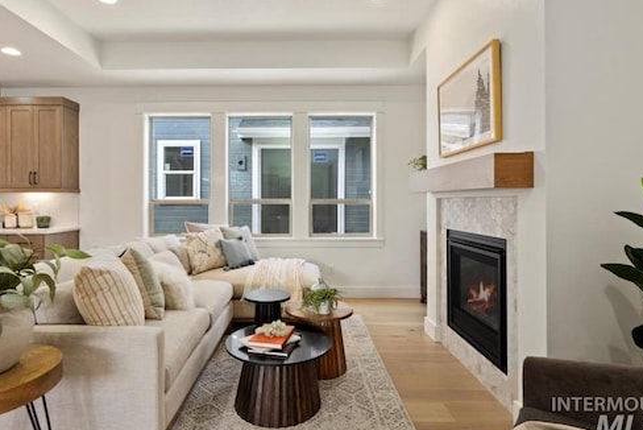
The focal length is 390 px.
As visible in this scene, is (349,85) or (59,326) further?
(349,85)

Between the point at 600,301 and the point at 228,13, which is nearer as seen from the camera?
the point at 600,301

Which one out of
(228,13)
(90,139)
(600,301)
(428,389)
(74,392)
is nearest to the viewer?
(74,392)

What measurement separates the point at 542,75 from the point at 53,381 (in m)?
2.54

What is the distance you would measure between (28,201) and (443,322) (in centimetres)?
510

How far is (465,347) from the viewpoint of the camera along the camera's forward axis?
10.1 ft

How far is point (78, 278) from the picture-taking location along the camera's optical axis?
1853mm

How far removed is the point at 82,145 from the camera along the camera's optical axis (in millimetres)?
4884

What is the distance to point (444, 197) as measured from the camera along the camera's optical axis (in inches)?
136

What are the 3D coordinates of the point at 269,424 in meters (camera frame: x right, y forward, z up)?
(-0.29, 2.19, -1.13)

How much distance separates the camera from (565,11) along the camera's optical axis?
200 cm

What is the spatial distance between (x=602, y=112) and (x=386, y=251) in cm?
333

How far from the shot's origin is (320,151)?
17.3ft

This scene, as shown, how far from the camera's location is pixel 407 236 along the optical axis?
17.1 ft

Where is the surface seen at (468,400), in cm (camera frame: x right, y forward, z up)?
(91, 260, -115)

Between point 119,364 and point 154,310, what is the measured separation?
68 cm

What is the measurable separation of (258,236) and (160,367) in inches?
134

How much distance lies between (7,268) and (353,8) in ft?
11.0

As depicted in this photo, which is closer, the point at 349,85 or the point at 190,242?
the point at 190,242

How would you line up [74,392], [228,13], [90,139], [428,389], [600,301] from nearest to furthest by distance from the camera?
1. [74,392]
2. [600,301]
3. [428,389]
4. [228,13]
5. [90,139]

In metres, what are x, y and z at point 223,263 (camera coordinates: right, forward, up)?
(-1.06, 4.21, -0.51)

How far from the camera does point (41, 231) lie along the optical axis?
435cm

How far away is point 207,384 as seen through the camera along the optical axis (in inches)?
105
